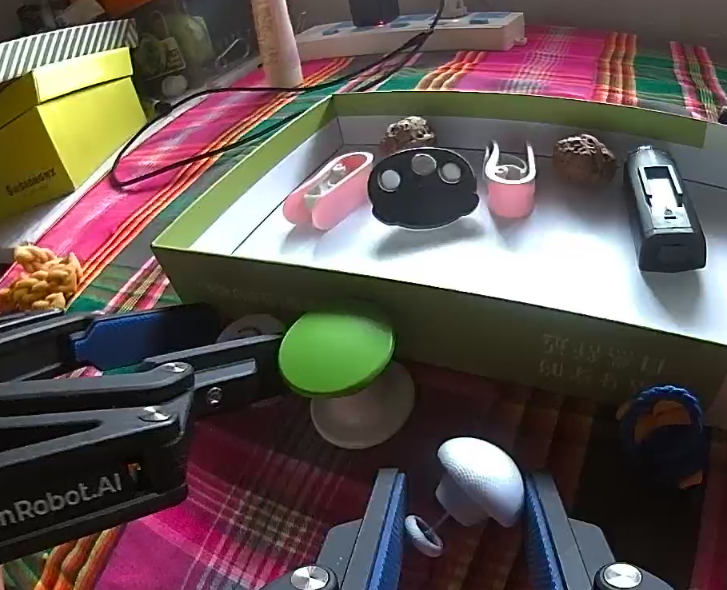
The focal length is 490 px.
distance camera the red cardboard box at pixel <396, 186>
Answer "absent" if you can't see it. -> absent
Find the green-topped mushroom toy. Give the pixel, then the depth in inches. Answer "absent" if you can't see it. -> <339, 348>, 5.1 in
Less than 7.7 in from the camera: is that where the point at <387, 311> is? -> Yes.
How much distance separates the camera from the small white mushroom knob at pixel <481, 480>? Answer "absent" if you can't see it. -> 4.0 in.
